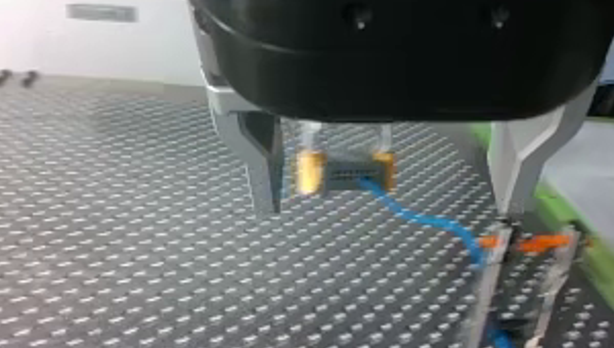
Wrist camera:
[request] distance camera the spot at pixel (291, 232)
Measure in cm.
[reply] About 50.3 centimeters.
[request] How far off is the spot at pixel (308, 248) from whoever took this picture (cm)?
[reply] Roughly 48.4 centimeters from the viewpoint.
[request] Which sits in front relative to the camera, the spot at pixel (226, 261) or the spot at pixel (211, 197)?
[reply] The closer one is the spot at pixel (226, 261).
